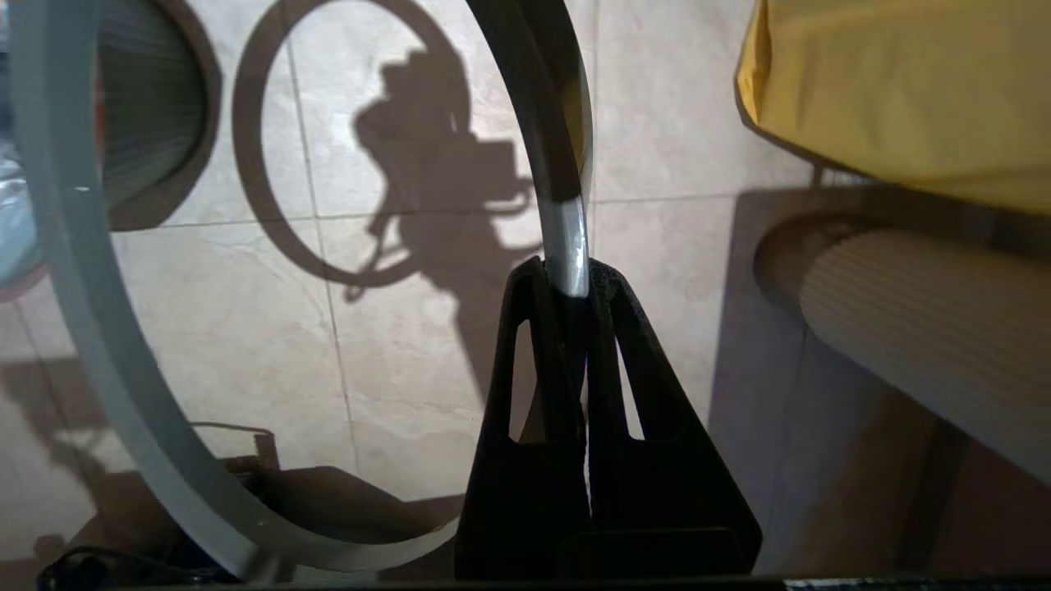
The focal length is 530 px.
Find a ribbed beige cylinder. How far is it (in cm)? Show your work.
Pixel: (919, 328)
Edges: (915, 399), (1006, 256)
Size in the image = √((1006 − 915)² + (399 − 256)²) = 169 px
Actual size ≈ 14.3 cm
Distance = focal length × actual size ÷ size in the image = 530 × 14.3 ÷ 169 = 44.8 cm
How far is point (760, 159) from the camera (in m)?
0.63
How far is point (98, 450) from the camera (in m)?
0.61
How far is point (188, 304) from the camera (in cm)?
57.5
